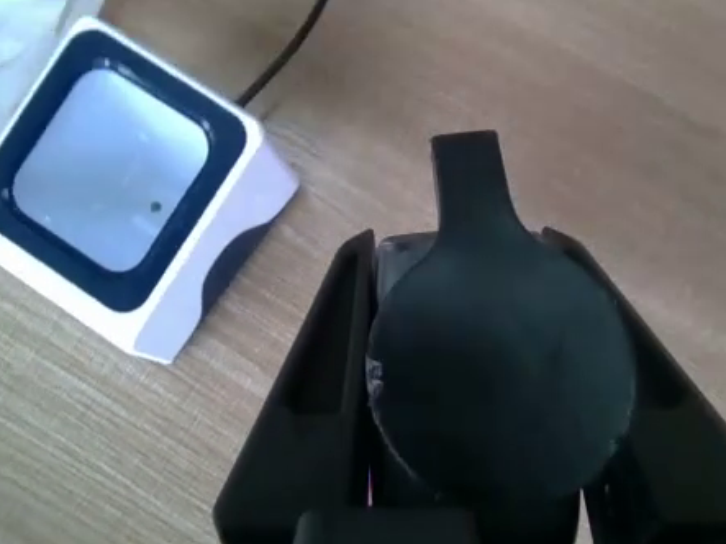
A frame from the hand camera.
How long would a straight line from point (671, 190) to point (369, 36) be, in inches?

Roughly 7.0 inches.

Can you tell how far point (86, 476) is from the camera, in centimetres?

Looks like 25.5 centimetres.

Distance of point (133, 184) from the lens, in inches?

Close to 8.4 inches.

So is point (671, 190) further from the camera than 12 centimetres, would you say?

Yes.

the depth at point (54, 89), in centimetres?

Point (54, 89) sits about 22.1 centimetres away.

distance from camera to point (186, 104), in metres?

It's 0.212 metres away.

